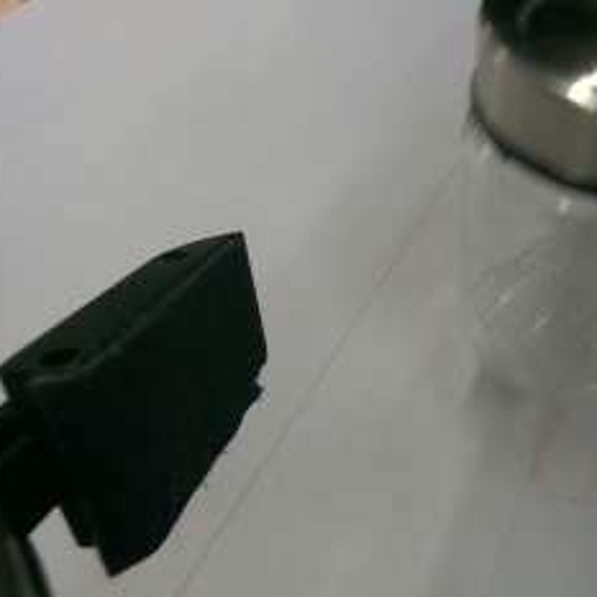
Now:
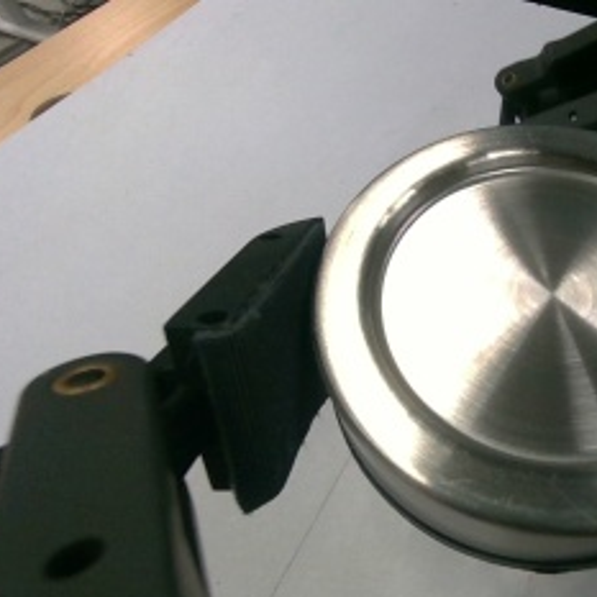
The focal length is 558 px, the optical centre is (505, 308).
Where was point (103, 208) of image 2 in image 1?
[81, 100]
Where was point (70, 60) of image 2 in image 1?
out of view
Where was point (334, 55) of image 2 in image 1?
out of view
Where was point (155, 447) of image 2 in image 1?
on the gripper
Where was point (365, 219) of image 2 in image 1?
out of view
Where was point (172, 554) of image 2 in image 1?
on the gripper
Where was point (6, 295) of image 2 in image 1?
out of view
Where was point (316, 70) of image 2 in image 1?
out of view
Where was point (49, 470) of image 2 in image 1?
on the gripper
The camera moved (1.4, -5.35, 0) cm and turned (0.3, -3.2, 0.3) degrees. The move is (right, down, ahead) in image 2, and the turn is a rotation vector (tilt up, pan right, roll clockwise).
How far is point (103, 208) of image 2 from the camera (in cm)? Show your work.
Same point in image 1: (81, 100)
Lens distortion: small
Without the rotation = (81, 100) rotated by (-0.3, 3.2, -0.3) degrees = (128, 113)
Disparity in y = 113 − 208 = -95 px
Pixels from centre = 113 − 308 = -195 px
Depth = (focal length × move down − pixels from centre × move ahead) / disparity = (558 × (-5.35) − (-195) × 0) / (-95) = (-2985.3 − 0) / (-95) = -2985.3 / (-95) = 31.4 cm
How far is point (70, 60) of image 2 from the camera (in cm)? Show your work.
Same point in image 1: out of view, so can't triangulate
Estimated depth ≈ 44.6 cm
